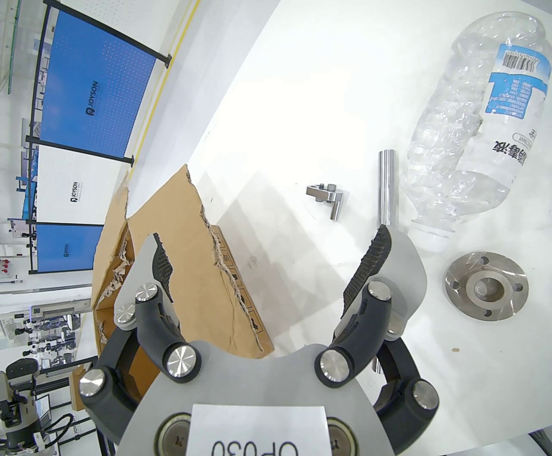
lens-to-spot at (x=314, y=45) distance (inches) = 11.2
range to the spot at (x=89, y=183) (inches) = 110.2
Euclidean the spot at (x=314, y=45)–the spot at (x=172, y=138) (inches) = 82.8
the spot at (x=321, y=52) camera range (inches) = 10.9
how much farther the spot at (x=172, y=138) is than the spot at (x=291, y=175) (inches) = 69.0
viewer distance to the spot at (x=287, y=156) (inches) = 12.1
